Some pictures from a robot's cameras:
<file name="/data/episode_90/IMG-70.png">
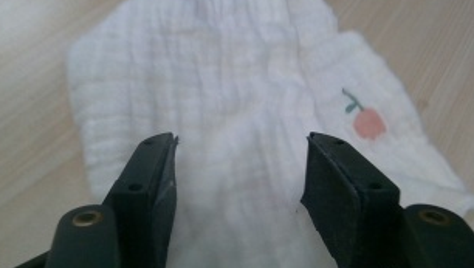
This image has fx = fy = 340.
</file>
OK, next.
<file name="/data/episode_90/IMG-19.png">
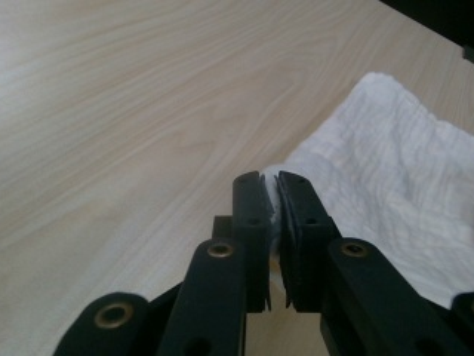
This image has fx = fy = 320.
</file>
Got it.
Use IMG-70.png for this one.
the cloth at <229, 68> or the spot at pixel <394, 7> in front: the cloth at <229, 68>
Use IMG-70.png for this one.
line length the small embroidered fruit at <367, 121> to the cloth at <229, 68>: 71 mm
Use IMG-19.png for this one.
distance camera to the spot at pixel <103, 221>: 167 mm
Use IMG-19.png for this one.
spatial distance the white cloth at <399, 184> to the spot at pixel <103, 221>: 196 mm
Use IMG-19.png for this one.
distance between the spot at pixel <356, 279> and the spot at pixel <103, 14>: 300 mm
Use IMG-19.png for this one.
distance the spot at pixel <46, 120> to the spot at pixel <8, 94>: 32 mm
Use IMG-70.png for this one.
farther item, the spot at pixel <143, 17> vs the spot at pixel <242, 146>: the spot at pixel <143, 17>
